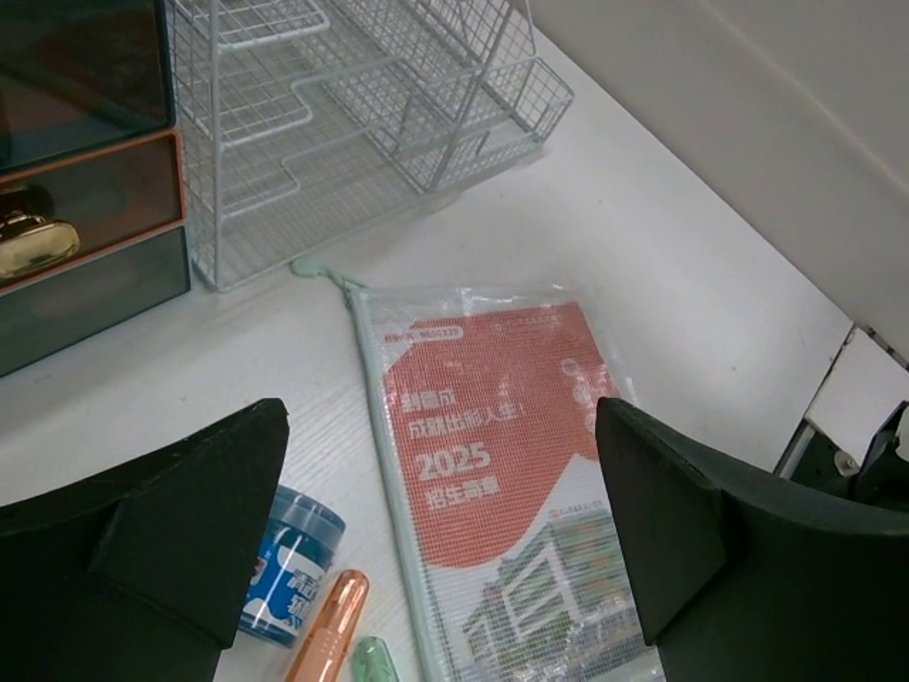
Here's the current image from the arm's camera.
Query: Does the gold drawer handle need to be pushed right or left to be horizontally centred in the photo?
Result: right
Query: Is it more than 60 cm in a straight line from the gripper's fingertips to the green pen at pixel (x=367, y=659)? True or false?
Result: False.
Query: If the fingertips moved straight toward the orange pen at pixel (x=323, y=652) and could travel 13 cm, would they reach it? True or false?
Result: False.
Query: What's the sideways direction that gets the gripper clear of the blue jar?
Result: right
Query: Tell me whether the orange pen at pixel (x=323, y=652) needs to go down or up in the image to reach the blue jar.
Result: up
Query: Direction in the image for moving the green pen at pixel (x=367, y=659) to the gold drawer handle? Answer up or down.
Result: up
